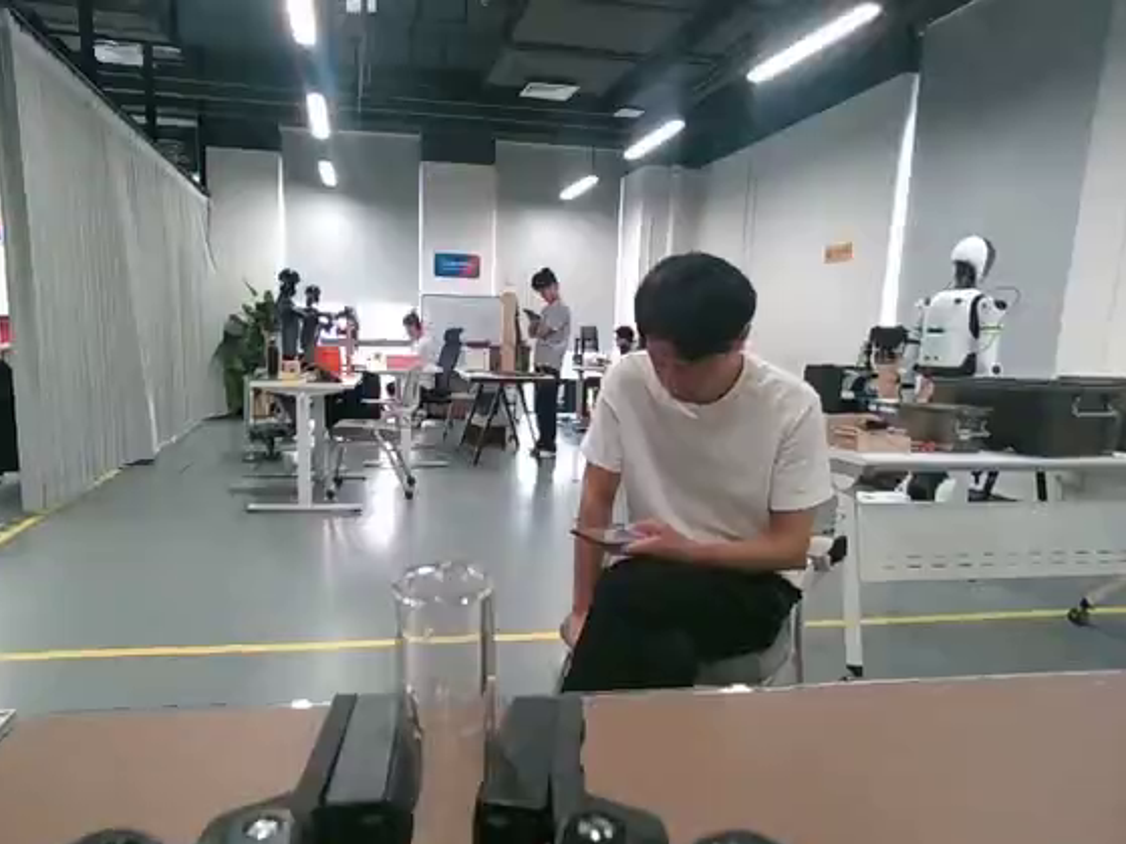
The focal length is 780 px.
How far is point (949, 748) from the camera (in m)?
0.604
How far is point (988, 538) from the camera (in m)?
2.453
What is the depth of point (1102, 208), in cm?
400.5
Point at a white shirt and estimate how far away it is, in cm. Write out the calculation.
Position in the image: (708, 468)
Edges: (585, 442), (826, 451)
Size in the image = √((826 − 585)² + (451 − 442)²) = 241 px
Physical size ≈ 45.9 cm
Depth = focal length × physical size / size in the image = 780 × 45.9 / 241 = 148.6 cm
